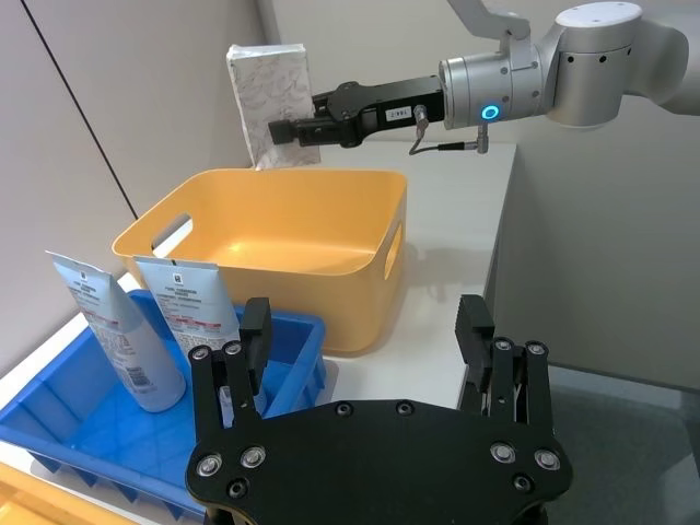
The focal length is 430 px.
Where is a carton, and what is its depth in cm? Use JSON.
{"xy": [271, 88], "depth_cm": 34.9}
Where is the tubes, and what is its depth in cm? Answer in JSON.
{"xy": [111, 317], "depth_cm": 33.8}
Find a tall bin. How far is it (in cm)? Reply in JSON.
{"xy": [273, 234], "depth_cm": 59.5}
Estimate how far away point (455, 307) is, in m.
0.49
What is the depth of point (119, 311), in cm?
33.7
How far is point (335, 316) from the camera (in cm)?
41.0
